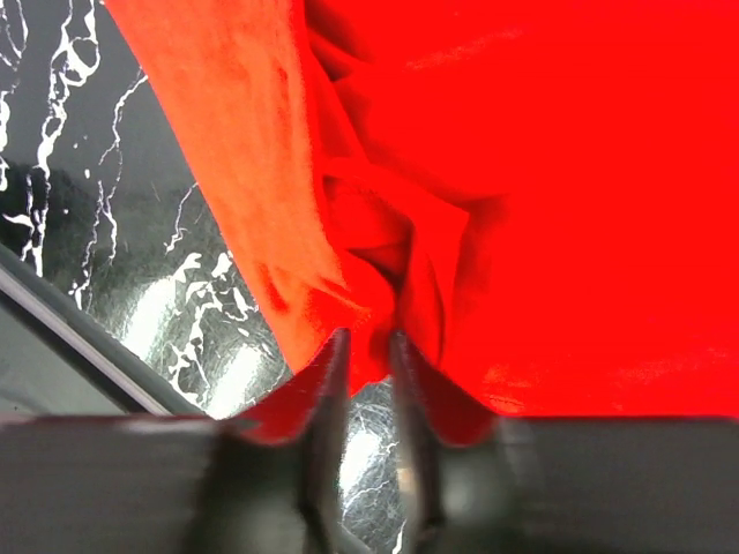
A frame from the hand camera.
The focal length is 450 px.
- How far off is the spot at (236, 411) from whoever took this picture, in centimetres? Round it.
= 25
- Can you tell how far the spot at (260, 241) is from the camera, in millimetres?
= 174
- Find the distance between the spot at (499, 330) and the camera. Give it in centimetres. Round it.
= 18
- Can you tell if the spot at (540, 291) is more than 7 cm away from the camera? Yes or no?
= Yes.
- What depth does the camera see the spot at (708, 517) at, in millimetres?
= 30
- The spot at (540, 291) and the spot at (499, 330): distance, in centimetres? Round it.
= 2
